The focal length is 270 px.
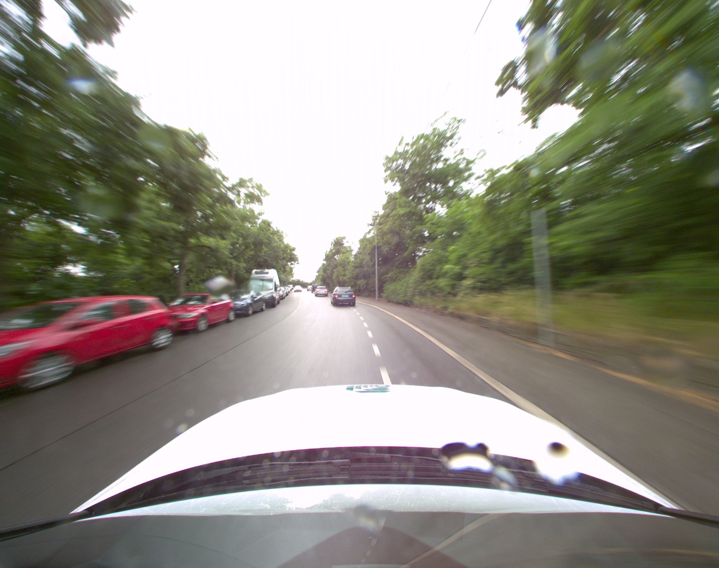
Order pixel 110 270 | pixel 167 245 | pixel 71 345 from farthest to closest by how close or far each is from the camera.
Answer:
pixel 110 270, pixel 167 245, pixel 71 345

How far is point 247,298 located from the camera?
1505 centimetres

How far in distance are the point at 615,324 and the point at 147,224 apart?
570 inches

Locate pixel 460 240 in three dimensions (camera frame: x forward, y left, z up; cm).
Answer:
(1433, -511, 223)

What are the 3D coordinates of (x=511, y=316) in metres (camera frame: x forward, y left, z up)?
(7.24, -3.95, -0.90)

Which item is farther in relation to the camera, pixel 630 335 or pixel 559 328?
pixel 559 328

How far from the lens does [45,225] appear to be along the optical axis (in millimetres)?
7123

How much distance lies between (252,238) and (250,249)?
2.39 m

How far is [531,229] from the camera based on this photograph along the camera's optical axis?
9.79 m

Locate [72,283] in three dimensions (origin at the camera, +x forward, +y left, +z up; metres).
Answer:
(11.83, 12.84, -0.03)

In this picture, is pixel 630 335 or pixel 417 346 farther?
pixel 417 346

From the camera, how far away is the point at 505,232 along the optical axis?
931 cm

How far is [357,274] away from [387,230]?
51.5 ft

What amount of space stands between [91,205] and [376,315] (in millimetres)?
10618

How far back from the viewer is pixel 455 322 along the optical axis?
9.94 m

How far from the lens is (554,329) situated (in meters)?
5.82

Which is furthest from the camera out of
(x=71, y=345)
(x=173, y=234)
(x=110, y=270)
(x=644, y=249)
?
(x=110, y=270)

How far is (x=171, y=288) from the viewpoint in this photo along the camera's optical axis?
68.6 feet

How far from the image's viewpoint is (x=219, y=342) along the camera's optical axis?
7805 mm

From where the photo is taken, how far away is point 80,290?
40.4ft

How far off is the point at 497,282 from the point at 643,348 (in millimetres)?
6586

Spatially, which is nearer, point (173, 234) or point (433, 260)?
point (173, 234)

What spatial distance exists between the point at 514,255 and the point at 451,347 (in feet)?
19.9
